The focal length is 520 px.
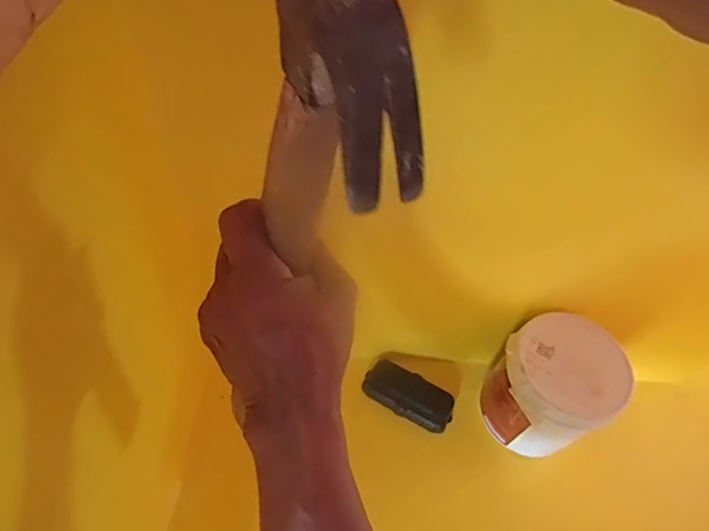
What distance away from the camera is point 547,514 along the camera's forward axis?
1.978 feet

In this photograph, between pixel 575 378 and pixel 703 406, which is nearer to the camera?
pixel 575 378

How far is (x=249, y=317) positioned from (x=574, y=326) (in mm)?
401

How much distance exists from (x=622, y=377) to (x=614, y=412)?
0.040 metres

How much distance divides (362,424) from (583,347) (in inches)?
10.06

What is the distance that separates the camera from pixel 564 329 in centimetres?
54.3

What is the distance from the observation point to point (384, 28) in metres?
0.164

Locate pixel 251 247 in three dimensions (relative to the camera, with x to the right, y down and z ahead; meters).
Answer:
(-0.051, -0.009, 0.256)

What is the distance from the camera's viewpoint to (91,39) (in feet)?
1.046

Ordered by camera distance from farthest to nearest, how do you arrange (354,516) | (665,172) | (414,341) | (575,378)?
(414,341) → (575,378) → (665,172) → (354,516)

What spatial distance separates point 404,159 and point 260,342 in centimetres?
13.0

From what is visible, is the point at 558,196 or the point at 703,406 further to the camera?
the point at 703,406

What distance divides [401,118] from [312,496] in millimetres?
206

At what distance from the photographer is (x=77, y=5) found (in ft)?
1.005

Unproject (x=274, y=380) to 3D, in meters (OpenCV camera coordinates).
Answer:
(-0.042, 0.061, 0.271)

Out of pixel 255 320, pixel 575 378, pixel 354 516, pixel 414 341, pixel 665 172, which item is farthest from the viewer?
pixel 414 341

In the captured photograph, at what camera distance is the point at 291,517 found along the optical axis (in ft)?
0.913

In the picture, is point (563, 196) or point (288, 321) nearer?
point (288, 321)

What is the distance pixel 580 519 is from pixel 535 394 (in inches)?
8.38

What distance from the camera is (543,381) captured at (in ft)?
1.668

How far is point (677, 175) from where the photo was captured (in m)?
0.414

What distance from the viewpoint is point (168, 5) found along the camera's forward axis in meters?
0.344

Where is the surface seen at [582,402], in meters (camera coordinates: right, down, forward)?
(0.214, 0.130, 0.498)
